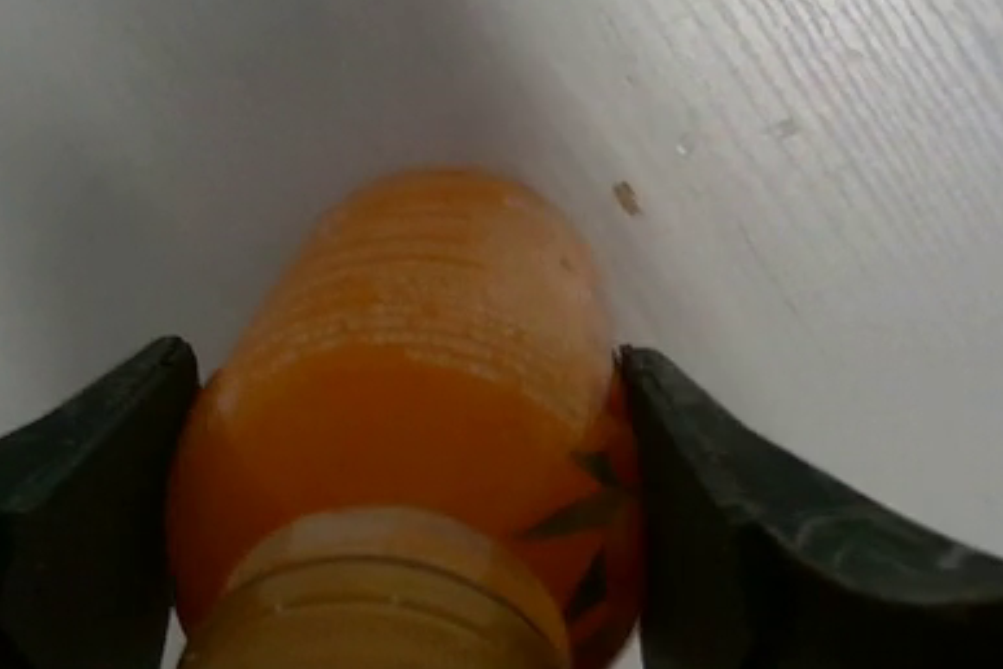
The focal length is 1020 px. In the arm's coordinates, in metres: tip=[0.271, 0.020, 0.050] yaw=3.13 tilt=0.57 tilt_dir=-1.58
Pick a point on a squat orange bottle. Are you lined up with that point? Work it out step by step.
Squat orange bottle: pixel (423, 366)
Spot straight below the gripper: (410, 367)
Offset right in the image ≈ 0.003 m
Offset up in the image ≈ 0.014 m
Image right, in the arm's axes = (cos(yaw), sin(yaw)) = (cos(3.13), sin(3.13)) = (-1.000, 0.012)
Image up, in the arm's axes = (-sin(yaw), cos(yaw)) = (-0.012, -1.000)
Move = offset right × image right + offset up × image up = 0.003 × (-1.000, 0.012) + 0.014 × (-0.012, -1.000) = (-0.003, -0.014) m
Target = tip + move = (0.271, 0.020) + (-0.003, -0.014) = (0.268, 0.006) m
Distance to move = √((-0.003)² + (-0.014)²) = 0.014 m
Lined up (within 0.02 m)? 0.014 < 0.02, so yes
